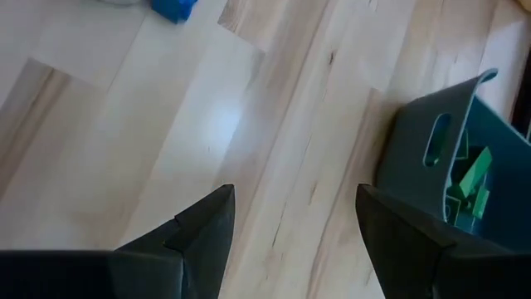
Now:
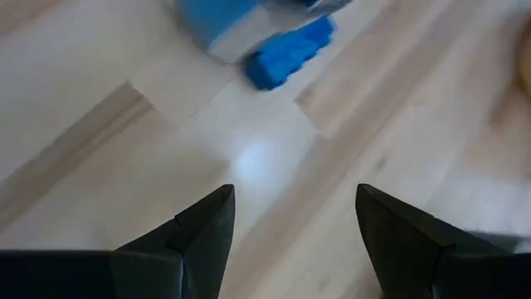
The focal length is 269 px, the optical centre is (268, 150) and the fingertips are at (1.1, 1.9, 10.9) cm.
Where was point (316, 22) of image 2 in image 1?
out of view
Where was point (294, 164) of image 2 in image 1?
[243, 89]
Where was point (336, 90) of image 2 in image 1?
out of view
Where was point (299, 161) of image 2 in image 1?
[246, 84]
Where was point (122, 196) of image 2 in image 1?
[82, 175]
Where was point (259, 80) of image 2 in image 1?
[170, 13]
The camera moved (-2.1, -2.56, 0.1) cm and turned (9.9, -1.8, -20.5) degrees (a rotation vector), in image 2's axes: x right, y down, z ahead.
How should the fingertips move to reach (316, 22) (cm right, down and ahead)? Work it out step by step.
Same point in image 1: out of view, so can't triangulate
Estimated depth ≈ 17.5 cm
Right of the camera = (x − centre x) × depth / focal length = (316 − 268) × 17.5 / 269 = 3.1 cm
Down from the camera = (y − centre y) × depth / focal length = (22 − 150) × 17.5 / 269 = -8.3 cm
Offset = (right, down, depth) − fingertips = (3.1, -8.3, 17.5) − (1.1, 1.9, 10.9) = (2.0, -10.2, 6.6) cm
Is that point where the fingertips would close? no
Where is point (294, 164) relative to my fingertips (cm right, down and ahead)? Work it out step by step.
Same point in image 1: (243, 89)
Lens distortion: small
Without the rotation = (243, 89) rotated by (-9.9, 1.8, 20.5) degrees = (266, 132)
Shift in y = 132 − 164 = -32 px
Pixels from centre = 132 − 150 = -18 px
Depth = (focal length × move down − pixels from centre × move ahead) / shift = (269 × (-2.56) − (-18) × 0.1) / (-32) = (-688.64 − (-1.8)) / (-32) = -686.84 / (-32) = 21.5 cm
Right of the camera = (x − centre x) × depth / focal length = (294 − 268) × 21.5 / 269 = 2.1 cm
Down from the camera = (y − centre y) × depth / focal length = (164 − 150) × 21.5 / 269 = 1.1 cm
Offset = (right, down, depth) − fingertips = (2.1, 1.1, 21.5) − (1.1, 1.9, 10.9) = (1.0, -0.8, 10.6) cm
Is that point where the fingertips would close? no
